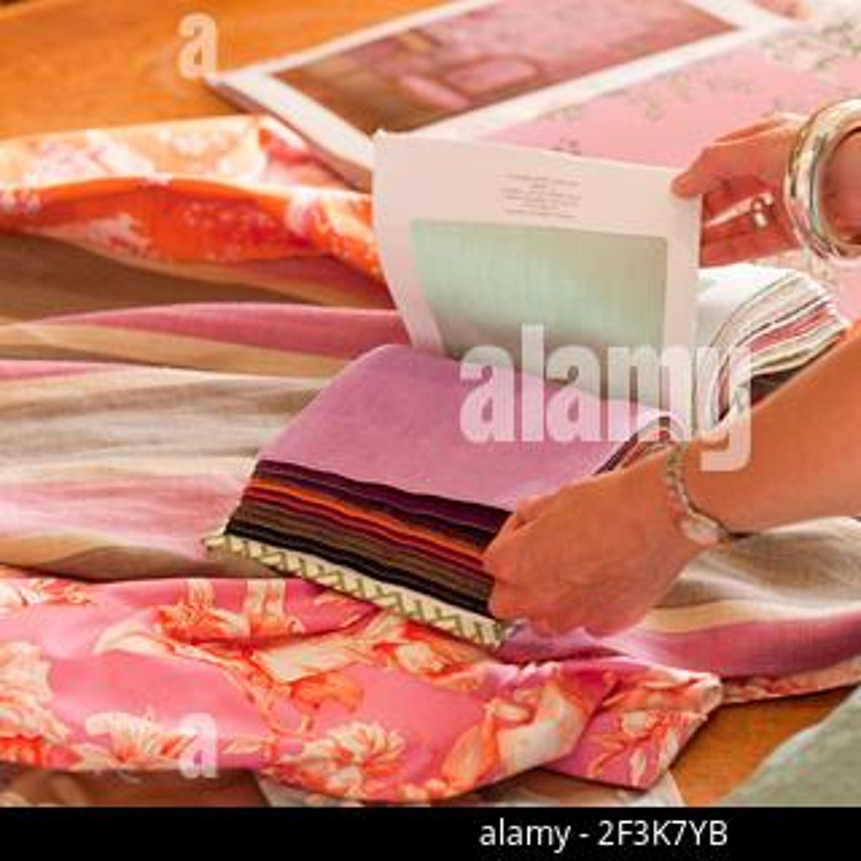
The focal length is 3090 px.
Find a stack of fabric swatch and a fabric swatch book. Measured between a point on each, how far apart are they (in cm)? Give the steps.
Stack of fabric swatch: at (413, 482), depth ≈ 153.6 cm
Fabric swatch book: at (482, 380), depth ≈ 160.2 cm
Gap in the image plane ≈ 6.1 cm
Depth gap = 160.2 − 153.6 = 6.6 cm
Distance = √(gap in the image plane² + depth gap²) = √(6.1² + 6.6²) = 9.0 cm
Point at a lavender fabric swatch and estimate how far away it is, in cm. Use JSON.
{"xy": [434, 439], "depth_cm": 156.4}
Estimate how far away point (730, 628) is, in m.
1.543
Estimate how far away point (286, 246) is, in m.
1.838
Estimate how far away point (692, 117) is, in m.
1.973
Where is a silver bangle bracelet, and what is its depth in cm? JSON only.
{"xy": [813, 170], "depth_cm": 158.2}
